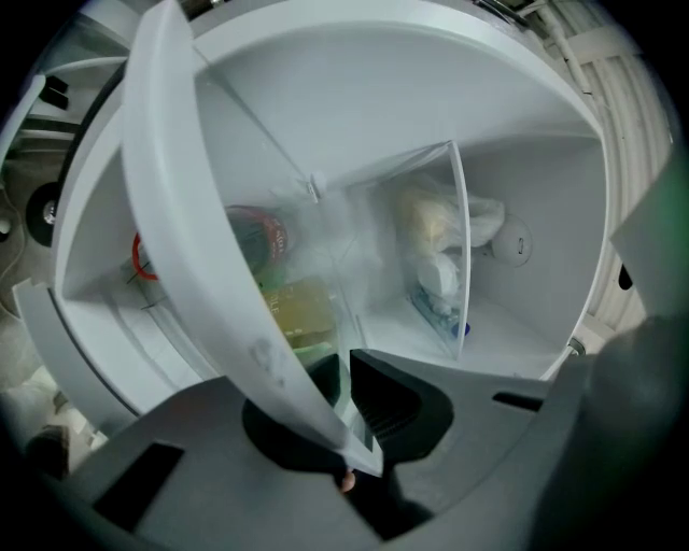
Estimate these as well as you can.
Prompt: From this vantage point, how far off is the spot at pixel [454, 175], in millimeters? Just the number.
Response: 172

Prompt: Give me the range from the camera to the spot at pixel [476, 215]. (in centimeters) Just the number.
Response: 27.2

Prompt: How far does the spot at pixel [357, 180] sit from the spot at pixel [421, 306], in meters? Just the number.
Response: 0.374

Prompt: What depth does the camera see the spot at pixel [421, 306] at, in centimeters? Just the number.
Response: 44.2

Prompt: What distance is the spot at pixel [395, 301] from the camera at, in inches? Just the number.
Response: 21.3

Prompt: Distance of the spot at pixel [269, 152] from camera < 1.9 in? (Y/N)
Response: N.

